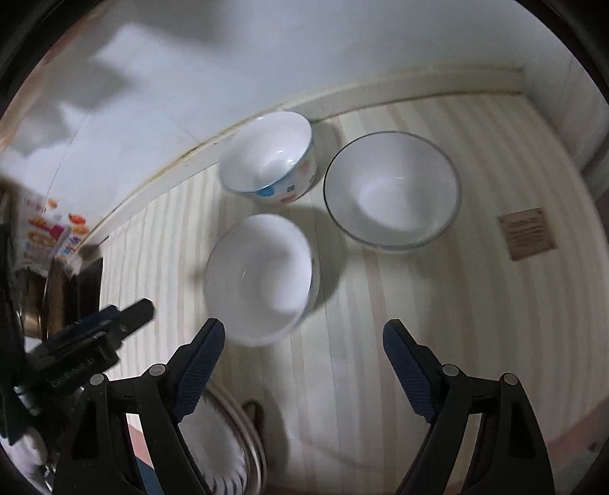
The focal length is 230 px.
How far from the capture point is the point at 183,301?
0.312 metres

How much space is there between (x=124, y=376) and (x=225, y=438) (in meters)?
0.314

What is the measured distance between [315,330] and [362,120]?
27.6cm

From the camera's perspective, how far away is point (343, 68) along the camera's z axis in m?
0.228

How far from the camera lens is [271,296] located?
0.855 feet

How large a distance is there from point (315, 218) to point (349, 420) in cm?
22.3

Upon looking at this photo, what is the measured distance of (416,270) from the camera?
21.0 cm

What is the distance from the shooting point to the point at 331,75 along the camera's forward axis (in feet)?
0.783

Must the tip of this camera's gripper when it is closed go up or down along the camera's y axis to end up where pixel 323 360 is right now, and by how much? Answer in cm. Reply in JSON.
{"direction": "down", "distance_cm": 6.7}

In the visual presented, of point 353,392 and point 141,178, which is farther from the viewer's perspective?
point 141,178

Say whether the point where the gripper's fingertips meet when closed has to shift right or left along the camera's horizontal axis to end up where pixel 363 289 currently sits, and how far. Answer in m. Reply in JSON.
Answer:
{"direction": "right", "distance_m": 0.059}

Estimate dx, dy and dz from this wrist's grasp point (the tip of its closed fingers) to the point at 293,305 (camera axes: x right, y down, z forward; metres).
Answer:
(-0.010, 0.016, 0.119)

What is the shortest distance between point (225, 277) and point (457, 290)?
235 millimetres

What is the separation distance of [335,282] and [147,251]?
36.1 cm

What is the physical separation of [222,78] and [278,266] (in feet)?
0.823

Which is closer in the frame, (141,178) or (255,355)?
(255,355)

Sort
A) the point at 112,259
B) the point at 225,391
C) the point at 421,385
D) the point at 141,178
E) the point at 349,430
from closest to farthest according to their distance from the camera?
the point at 421,385
the point at 349,430
the point at 225,391
the point at 141,178
the point at 112,259

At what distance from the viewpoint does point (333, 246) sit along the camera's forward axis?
0.250 meters

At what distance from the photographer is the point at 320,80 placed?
247 millimetres

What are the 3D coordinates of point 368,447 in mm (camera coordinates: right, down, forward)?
(68, 194, 175)

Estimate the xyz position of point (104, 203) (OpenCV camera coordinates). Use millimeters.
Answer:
(-460, -124, 395)

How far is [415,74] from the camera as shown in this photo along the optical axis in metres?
0.221

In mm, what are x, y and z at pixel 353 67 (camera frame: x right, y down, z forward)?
(66, -243, 226)

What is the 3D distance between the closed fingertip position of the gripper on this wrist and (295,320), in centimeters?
7.7

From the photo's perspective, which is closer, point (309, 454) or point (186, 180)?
point (309, 454)

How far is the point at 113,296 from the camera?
41.3 centimetres

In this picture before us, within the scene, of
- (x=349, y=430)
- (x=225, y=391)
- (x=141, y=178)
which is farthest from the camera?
(x=141, y=178)
